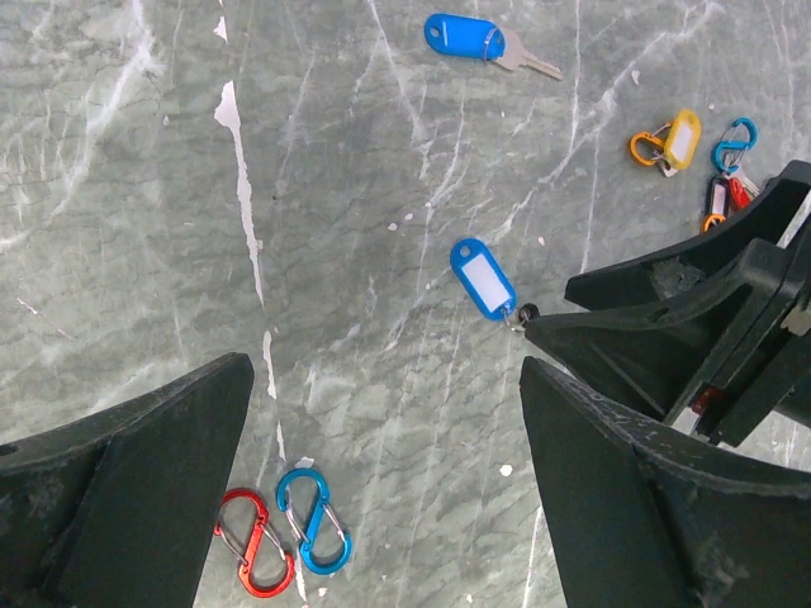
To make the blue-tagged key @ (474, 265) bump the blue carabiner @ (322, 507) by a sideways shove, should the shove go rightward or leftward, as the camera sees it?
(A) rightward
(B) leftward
(B)
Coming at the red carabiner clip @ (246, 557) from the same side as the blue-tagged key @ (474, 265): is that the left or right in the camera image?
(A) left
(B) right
(B)
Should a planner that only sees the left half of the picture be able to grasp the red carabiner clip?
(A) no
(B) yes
(B)
